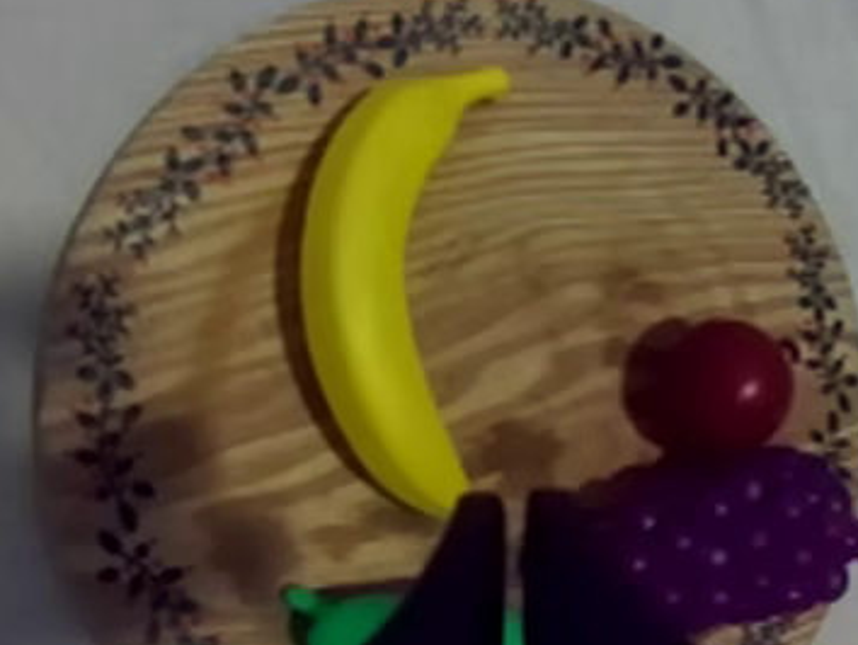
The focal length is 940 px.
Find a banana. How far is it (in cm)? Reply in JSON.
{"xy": [396, 132], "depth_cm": 30.6}
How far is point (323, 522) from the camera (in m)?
0.320
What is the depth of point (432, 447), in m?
0.306
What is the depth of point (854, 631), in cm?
39.2
